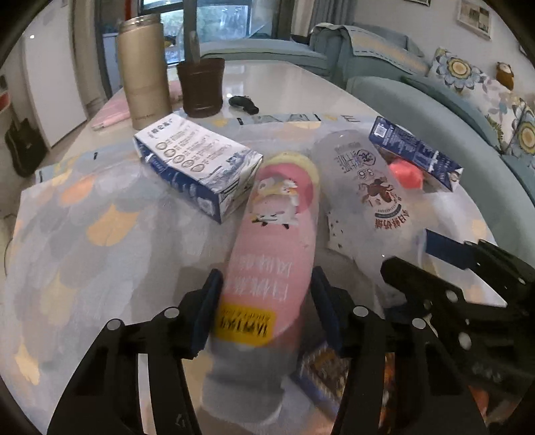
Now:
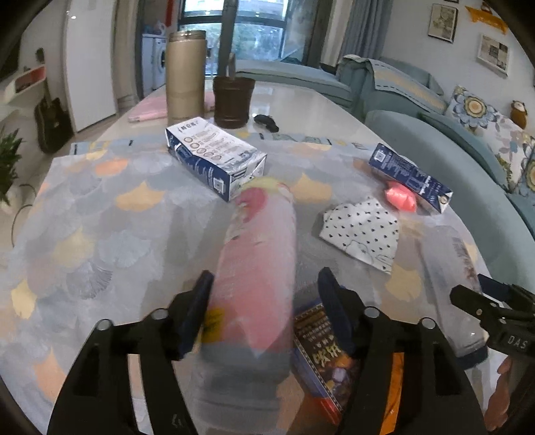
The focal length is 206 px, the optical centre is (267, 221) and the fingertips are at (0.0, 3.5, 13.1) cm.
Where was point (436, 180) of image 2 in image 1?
[444, 156]
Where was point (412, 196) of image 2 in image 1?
[417, 172]
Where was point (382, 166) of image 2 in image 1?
[384, 142]
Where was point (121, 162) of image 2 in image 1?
[86, 182]
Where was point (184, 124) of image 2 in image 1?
[155, 126]
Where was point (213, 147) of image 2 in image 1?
[193, 152]
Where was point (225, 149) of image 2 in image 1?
[208, 154]
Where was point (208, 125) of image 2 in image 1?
[185, 123]
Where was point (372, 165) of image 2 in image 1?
[373, 141]
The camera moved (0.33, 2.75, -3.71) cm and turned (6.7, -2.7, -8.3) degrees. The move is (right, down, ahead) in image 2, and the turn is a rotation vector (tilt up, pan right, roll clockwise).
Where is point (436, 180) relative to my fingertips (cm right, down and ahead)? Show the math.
In image 1: (444, 156)
Lens distortion: too large to triangulate
Depth by eye ≈ 20.5 cm
Right of the camera ≈ 22.8 cm
Down from the camera ≈ -5.5 cm
Offset = (right, down, depth) − fingertips = (22.8, -5.5, 20.5) − (0.0, 3.5, 13.1) = (22.8, -9.0, 7.4) cm
Between the fingers? no
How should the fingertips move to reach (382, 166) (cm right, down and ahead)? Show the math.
In image 1: (384, 142)
Lens distortion: too large to triangulate
Depth by eye ≈ 25.0 cm
Right of the camera ≈ 16.1 cm
Down from the camera ≈ -7.7 cm
Offset = (right, down, depth) − fingertips = (16.1, -7.7, 25.0) − (0.0, 3.5, 13.1) = (16.1, -11.2, 11.9) cm
Between the fingers? no
